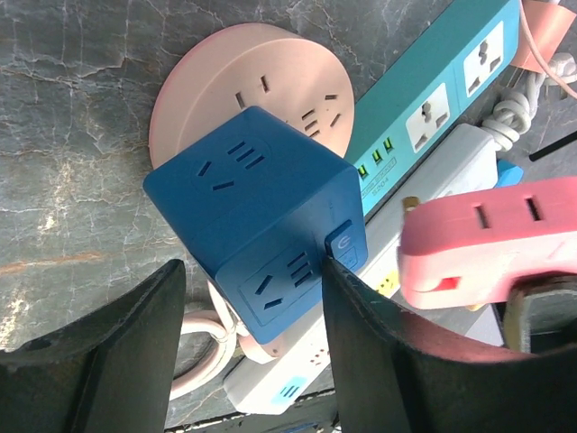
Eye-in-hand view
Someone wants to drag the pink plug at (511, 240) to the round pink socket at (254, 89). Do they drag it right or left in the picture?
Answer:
Left
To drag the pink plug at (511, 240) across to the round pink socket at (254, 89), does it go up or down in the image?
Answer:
Up
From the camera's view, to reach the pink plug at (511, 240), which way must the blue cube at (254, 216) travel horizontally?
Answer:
Right
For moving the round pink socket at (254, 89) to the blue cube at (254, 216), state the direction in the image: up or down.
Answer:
Down
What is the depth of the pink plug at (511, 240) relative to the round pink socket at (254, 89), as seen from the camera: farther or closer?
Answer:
Closer
